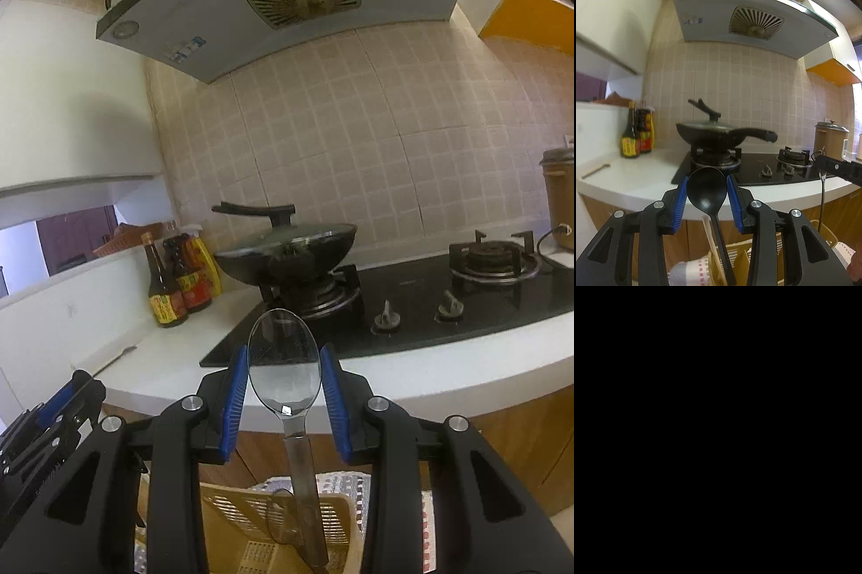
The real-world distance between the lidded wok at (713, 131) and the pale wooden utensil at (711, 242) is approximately 350 mm.
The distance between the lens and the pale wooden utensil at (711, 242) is 123 mm.
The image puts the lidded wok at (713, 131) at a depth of 440 mm.
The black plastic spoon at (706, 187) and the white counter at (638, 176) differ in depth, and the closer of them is the black plastic spoon.
